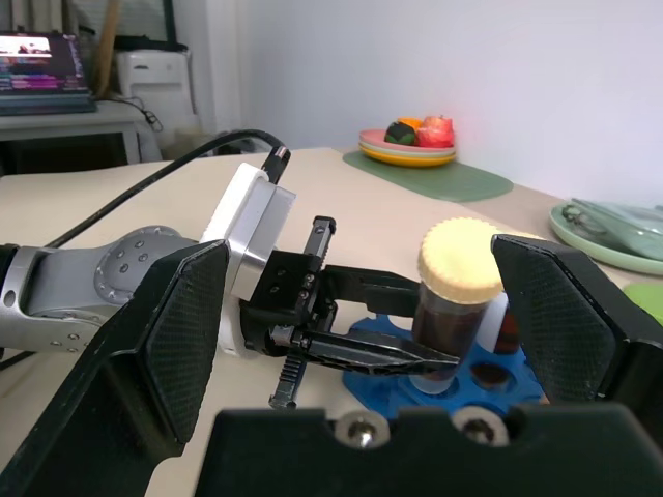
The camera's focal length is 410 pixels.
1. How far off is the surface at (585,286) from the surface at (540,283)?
Straight-line distance, the surface at (540,283) to the surface at (585,286): 1.2 centimeters.
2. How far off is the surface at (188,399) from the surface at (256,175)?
Straight-line distance, the surface at (256,175) to the surface at (188,399): 12.1 centimeters.
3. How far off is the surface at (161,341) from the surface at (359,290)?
Straight-line distance, the surface at (359,290) to the surface at (161,341): 20.2 centimeters.
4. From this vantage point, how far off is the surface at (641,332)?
The distance between the lens and the surface at (641,332) is 6.2 centimeters.
